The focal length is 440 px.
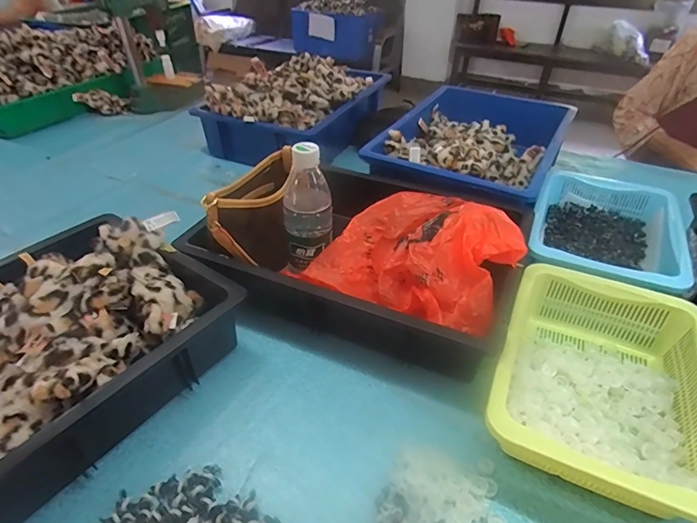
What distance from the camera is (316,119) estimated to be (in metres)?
1.02

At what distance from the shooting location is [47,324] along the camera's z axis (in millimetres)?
461

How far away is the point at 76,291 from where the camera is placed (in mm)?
488

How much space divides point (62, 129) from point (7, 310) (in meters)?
0.77

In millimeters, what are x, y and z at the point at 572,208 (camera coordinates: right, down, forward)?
(415, -98, 805)

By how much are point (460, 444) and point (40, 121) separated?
1229mm

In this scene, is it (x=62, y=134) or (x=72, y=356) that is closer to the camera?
(x=72, y=356)

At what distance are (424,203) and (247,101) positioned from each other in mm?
538

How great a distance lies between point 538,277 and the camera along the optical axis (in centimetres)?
57.7

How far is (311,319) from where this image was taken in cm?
58.0

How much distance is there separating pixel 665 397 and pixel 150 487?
0.55 metres

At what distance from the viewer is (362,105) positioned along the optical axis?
1086 millimetres

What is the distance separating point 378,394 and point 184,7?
2604 millimetres

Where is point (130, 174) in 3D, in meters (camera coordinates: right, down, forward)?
(-0.451, -0.179, 0.900)

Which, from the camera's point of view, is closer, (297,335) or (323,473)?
(323,473)

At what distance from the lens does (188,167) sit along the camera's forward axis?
3.221ft

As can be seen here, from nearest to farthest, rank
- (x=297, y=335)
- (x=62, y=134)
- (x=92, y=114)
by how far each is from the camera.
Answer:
(x=297, y=335) < (x=62, y=134) < (x=92, y=114)

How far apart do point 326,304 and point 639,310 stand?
40.2cm

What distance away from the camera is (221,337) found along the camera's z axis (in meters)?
0.51

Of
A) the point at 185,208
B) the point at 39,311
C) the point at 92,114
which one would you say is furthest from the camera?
the point at 92,114

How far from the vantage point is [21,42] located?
1212 millimetres

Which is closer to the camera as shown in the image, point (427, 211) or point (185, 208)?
point (427, 211)

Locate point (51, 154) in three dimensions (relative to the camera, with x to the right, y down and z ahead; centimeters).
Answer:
(-65.6, -23.7, 96.3)
